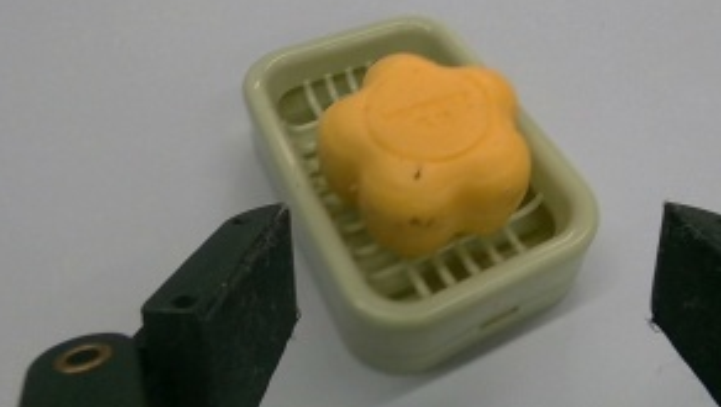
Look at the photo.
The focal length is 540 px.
The depth offset of pixel [317, 25] relative to pixel [72, 151] is 4.4 cm.
Along the camera's viewing axis, the soap @ [425, 146] is 14.7 cm out.
The distance between the lens and pixel [588, 16] is 26.6 cm.
In this image, the depth of pixel [20, 220] is roughly 20.3 cm.
From the viewpoint of this photo, pixel [591, 331] is 16.7 cm away.
Taking depth into account, the soap @ [425, 146] and pixel [20, 220] are 15.0 cm apart.
Looking through the camera, pixel [38, 188] is about 21.2 cm away.
